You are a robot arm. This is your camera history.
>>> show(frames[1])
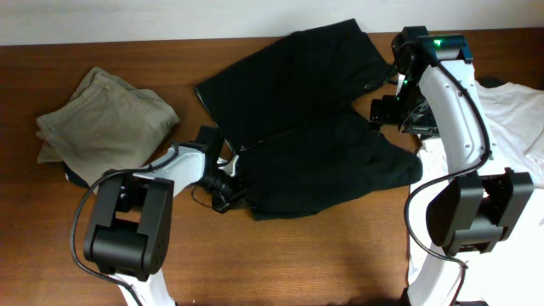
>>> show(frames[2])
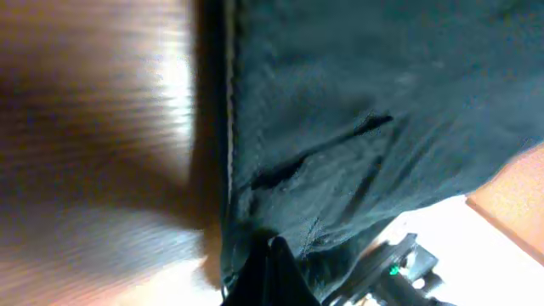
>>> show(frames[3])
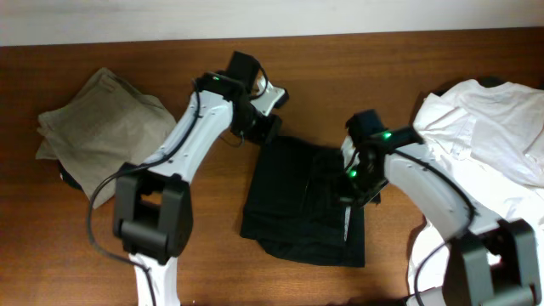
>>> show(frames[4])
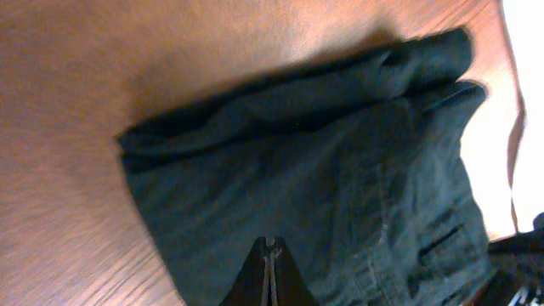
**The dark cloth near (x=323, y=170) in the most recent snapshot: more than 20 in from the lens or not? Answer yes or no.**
No

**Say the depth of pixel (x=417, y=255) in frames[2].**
Approximately 17.7 in.

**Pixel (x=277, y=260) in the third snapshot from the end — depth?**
Roughly 2.9 in from the viewpoint.

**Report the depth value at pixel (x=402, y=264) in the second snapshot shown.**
Pixel (x=402, y=264) in the second snapshot shown sits about 16.7 in away.

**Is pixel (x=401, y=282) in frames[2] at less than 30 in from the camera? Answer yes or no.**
Yes

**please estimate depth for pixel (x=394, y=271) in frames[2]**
15.8 in from the camera.

